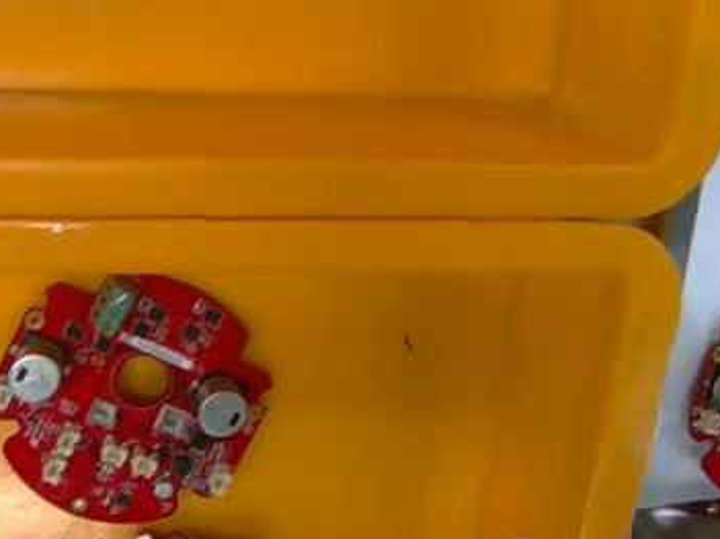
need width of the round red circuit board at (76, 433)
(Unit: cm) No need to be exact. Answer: 9
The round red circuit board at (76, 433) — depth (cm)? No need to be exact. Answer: 27
